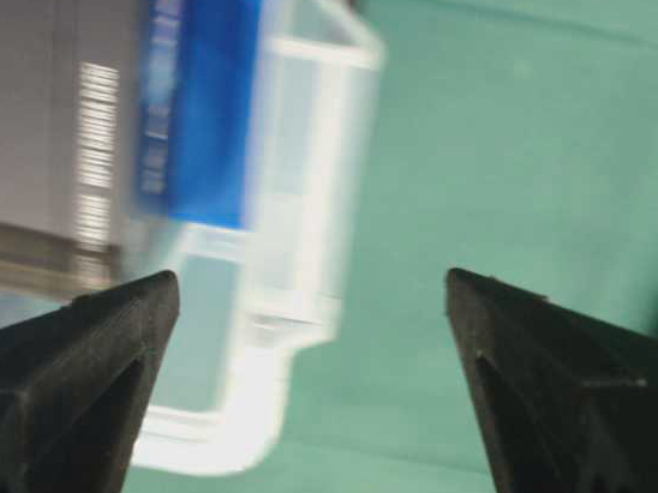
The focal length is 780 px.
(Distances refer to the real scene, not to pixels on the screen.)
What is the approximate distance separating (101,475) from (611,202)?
0.315 m

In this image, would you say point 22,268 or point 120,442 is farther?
point 22,268

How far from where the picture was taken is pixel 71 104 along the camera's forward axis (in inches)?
9.30

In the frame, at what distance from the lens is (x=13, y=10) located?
0.226 metres

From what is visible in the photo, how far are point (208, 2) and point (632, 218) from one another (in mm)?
226

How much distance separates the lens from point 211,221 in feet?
1.099

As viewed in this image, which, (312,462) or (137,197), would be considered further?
(312,462)

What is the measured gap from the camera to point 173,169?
0.974ft

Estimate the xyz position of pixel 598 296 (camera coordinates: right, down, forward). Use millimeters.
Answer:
(136, 26, 397)

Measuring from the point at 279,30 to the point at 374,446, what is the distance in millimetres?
306

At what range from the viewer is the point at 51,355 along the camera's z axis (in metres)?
0.102

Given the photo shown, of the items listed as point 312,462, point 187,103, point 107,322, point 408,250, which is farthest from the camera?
point 312,462

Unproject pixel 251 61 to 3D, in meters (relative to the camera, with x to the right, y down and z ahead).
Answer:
(-0.030, -0.072, 0.307)

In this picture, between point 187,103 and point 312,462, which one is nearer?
point 187,103

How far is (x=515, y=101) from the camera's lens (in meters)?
0.361

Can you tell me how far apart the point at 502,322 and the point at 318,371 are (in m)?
0.300

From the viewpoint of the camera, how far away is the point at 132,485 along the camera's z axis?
45.3 cm

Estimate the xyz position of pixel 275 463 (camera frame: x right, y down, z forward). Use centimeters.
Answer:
(-3.1, 12.4, 44.4)

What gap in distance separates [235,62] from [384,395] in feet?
0.669

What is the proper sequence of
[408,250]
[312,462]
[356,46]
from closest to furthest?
1. [356,46]
2. [408,250]
3. [312,462]

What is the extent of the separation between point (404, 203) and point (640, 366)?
284 mm

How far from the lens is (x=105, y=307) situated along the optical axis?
0.405 feet

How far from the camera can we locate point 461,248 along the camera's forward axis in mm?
390
